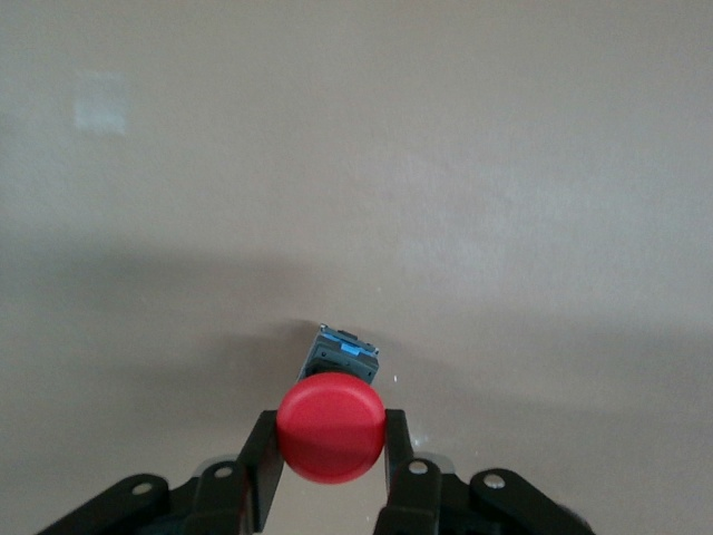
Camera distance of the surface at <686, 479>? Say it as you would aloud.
twenty-six centimetres
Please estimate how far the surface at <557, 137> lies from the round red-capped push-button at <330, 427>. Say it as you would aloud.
nineteen centimetres
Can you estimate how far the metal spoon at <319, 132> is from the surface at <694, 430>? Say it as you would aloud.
not in this picture
